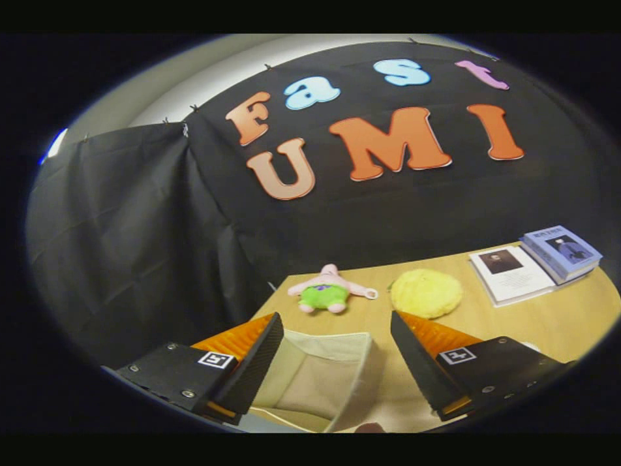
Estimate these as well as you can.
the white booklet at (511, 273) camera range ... 37.2 cm
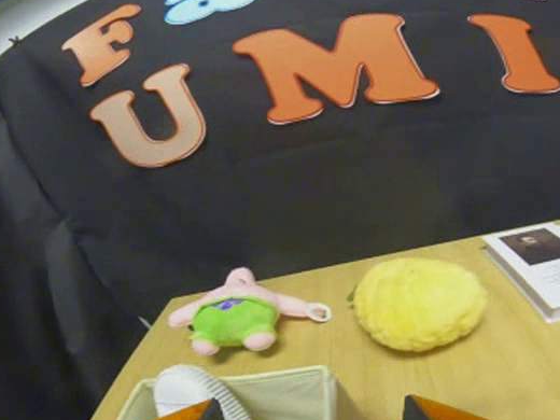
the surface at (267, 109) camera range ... 74.4 cm
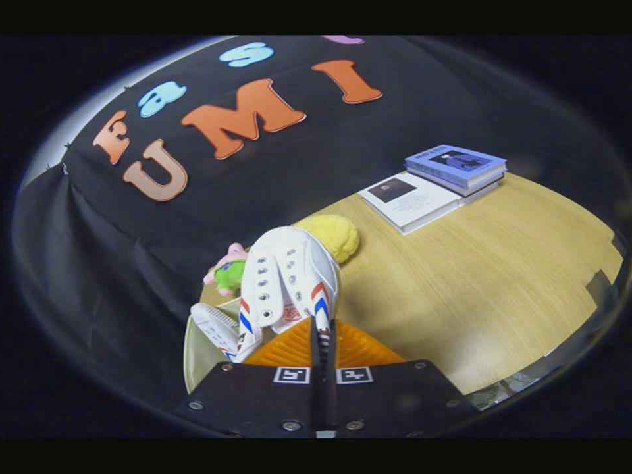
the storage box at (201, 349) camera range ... 30.8 cm
